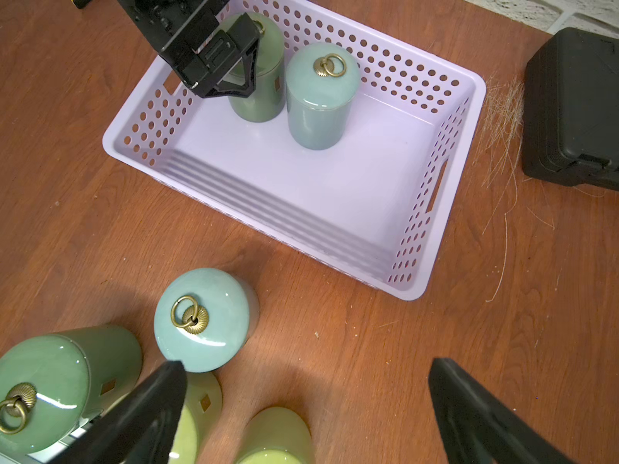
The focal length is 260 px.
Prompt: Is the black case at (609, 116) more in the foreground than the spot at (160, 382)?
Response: no

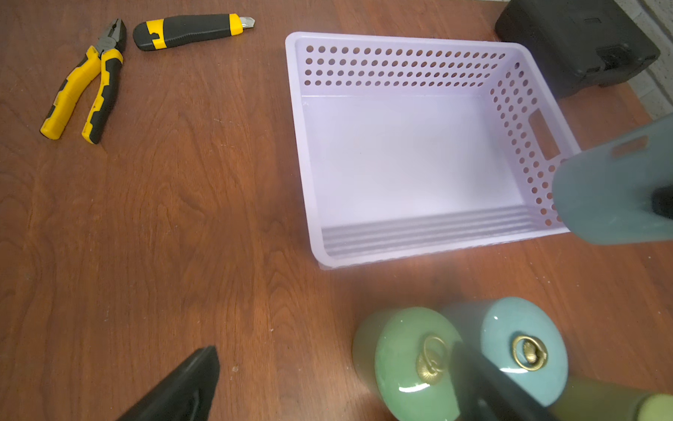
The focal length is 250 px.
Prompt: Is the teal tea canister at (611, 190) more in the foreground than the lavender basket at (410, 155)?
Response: yes

